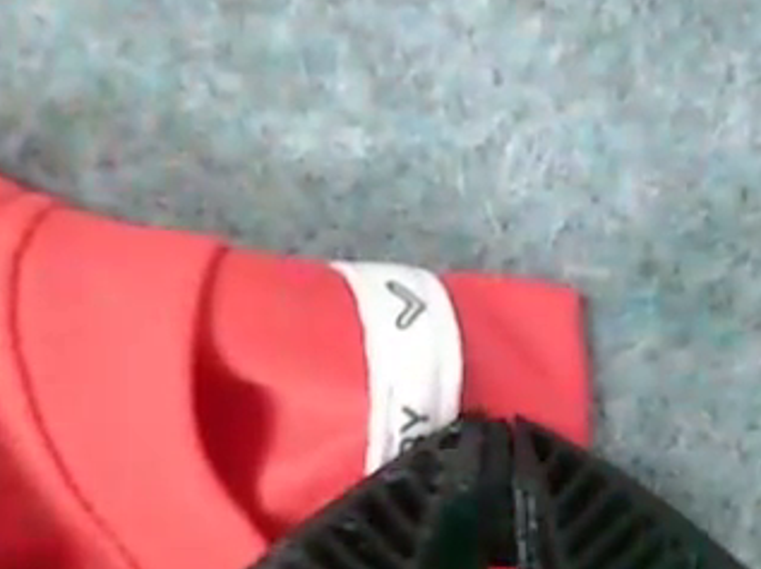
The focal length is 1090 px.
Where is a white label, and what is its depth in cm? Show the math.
Location: (406, 358)
Edges: (390, 263), (418, 436)
Size in the image = sqrt((418 - 390)^2 + (436 - 263)^2) = 175 px
Real size ≈ 2.0 cm
Distance = focal length * real size / size in the image = 1090 * 2.0 / 175 = 12.5 cm
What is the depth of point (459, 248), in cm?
12.5
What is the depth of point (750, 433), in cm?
13.1
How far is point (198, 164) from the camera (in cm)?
12.2
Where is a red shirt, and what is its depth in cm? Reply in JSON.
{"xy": [102, 373], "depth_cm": 12.1}
